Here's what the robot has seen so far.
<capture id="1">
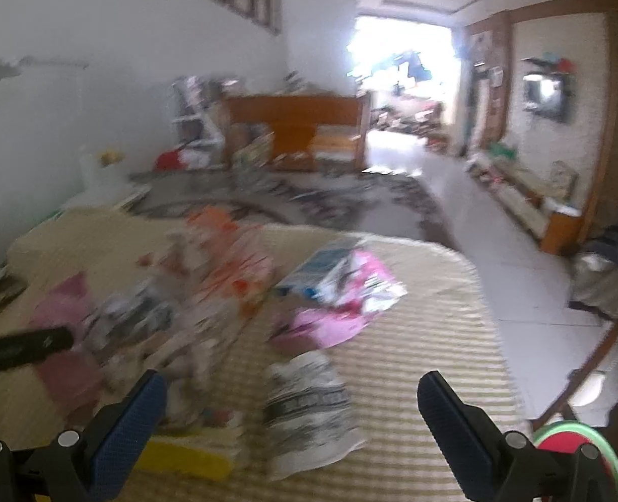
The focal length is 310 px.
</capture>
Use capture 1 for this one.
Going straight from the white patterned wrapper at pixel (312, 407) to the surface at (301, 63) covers 3.798 m.
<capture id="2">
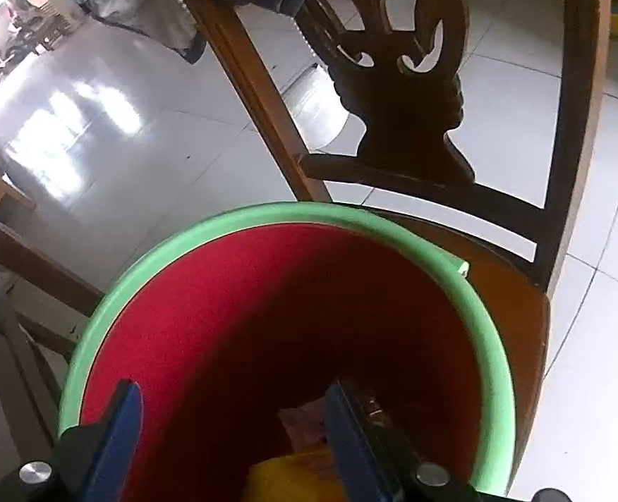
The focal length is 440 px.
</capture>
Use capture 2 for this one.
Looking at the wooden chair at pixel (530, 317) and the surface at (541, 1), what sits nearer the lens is the wooden chair at pixel (530, 317).
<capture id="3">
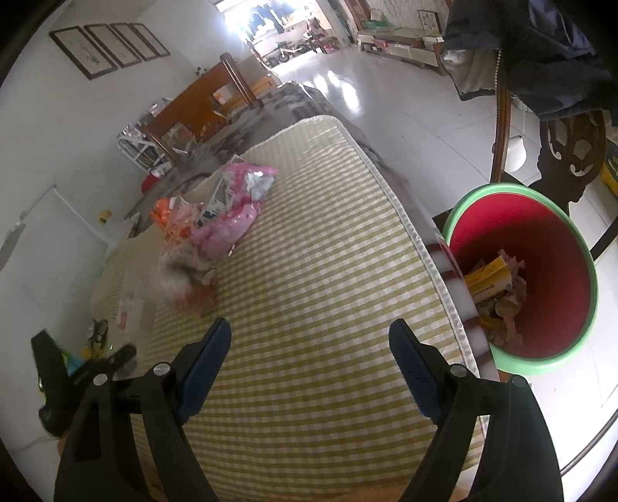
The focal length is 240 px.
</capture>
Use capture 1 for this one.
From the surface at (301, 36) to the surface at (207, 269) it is 3.702 m.
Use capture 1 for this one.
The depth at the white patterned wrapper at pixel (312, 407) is 0.177 m.
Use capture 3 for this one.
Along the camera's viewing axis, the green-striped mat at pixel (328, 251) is 0.226 m out.
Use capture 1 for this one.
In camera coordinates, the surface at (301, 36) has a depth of 2.972 m.
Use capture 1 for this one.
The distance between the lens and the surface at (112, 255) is 0.413 m.
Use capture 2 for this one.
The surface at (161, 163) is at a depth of 1.581 m.
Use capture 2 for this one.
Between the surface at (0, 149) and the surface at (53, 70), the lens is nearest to the surface at (0, 149).
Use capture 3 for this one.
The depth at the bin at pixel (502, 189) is 0.235 m.
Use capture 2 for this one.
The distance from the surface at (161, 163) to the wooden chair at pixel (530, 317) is 1.468 m.
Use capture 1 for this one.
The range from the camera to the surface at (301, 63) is 3.179 m.
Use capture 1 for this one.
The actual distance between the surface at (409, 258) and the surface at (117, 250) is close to 0.440 m.
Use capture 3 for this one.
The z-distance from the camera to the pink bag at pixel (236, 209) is 0.290 m.
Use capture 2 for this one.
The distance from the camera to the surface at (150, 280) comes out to 0.262 m.
